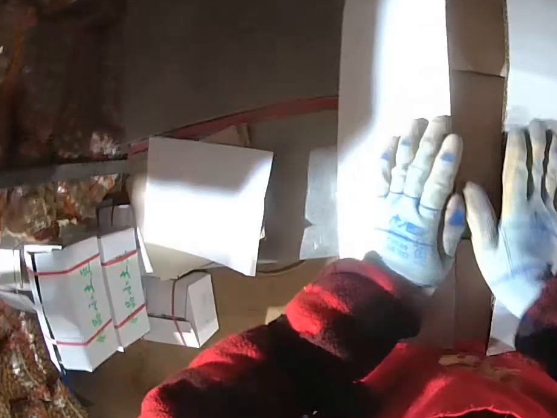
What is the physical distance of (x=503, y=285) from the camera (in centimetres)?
26.3

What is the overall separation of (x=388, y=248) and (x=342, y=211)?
0.08 m

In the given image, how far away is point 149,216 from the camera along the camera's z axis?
65.9 cm

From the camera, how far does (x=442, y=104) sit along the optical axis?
281 millimetres

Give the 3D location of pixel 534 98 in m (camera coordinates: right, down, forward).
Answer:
(0.226, -0.109, 0.274)

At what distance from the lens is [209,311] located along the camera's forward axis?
149.6 cm

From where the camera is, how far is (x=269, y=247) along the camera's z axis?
1.983ft

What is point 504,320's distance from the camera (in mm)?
306

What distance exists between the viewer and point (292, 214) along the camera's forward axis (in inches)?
22.77

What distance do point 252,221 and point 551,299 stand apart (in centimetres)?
42.0

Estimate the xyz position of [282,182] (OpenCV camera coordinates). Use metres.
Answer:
(0.005, -0.040, 0.576)

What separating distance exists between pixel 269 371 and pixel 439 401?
0.15 m

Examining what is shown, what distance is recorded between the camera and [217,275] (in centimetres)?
150.2

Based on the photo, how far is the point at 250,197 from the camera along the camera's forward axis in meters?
0.56

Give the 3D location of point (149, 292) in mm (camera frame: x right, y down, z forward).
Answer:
(-527, 307, 1399)
